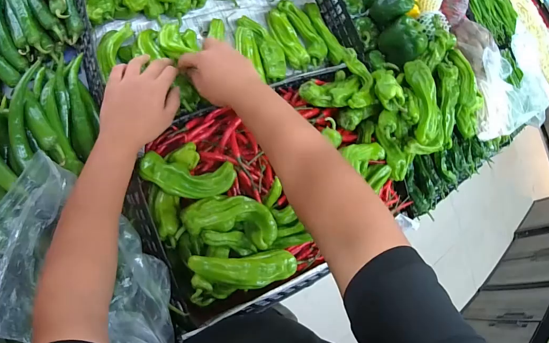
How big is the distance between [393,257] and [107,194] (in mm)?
308

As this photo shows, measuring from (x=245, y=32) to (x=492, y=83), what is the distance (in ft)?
2.107

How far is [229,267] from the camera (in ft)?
1.405

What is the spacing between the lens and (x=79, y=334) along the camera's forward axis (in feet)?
0.735

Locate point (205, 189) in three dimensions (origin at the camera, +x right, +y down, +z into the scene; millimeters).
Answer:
(-95, 24, 447)

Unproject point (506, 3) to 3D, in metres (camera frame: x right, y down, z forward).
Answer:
(1.201, -0.837, 1.177)

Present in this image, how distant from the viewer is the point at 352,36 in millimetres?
649

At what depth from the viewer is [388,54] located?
65.0 centimetres

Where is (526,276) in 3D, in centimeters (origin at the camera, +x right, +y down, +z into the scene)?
(213.9, 84.6, 201.4)

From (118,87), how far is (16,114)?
14.3cm

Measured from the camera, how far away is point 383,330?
23.9cm

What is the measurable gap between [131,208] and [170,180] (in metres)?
0.100

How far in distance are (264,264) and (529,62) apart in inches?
60.51

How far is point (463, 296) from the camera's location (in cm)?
207.0

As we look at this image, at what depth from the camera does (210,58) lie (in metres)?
0.418

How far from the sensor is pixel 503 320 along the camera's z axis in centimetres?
155.2

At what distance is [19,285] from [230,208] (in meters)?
0.308

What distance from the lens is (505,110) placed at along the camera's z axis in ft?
2.368
